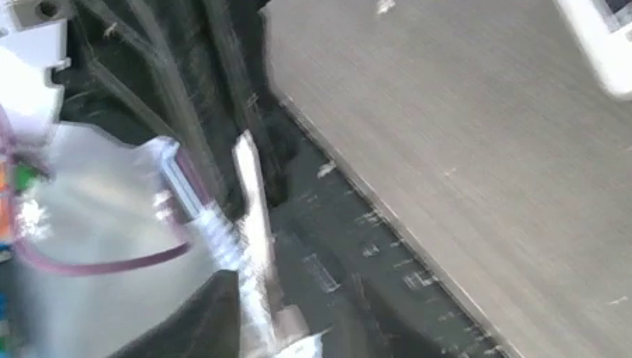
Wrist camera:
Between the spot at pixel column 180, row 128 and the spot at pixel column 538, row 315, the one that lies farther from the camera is the spot at pixel column 538, row 315.
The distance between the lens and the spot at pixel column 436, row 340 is 342 millimetres.
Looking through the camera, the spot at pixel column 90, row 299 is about 635 millimetres away.
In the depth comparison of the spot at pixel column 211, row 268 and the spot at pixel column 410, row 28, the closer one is the spot at pixel column 410, row 28.
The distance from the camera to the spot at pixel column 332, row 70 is 440 millimetres.
